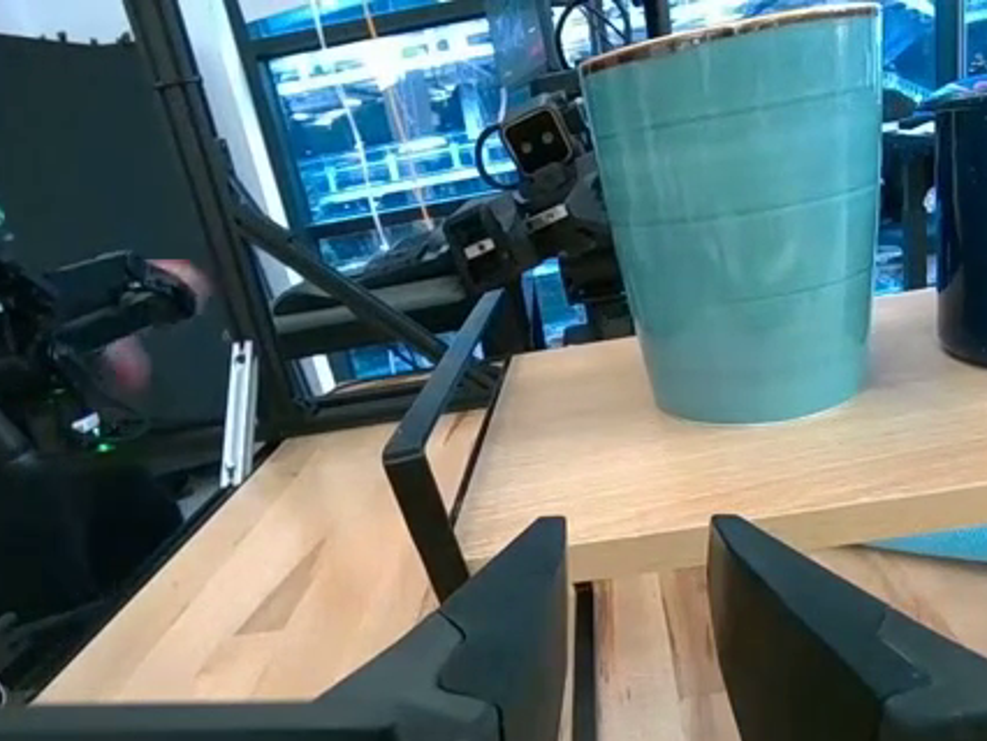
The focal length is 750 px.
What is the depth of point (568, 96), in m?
0.577
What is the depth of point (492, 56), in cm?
329.1
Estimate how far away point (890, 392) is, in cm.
25.5
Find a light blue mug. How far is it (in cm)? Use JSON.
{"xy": [733, 107], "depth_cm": 20.4}
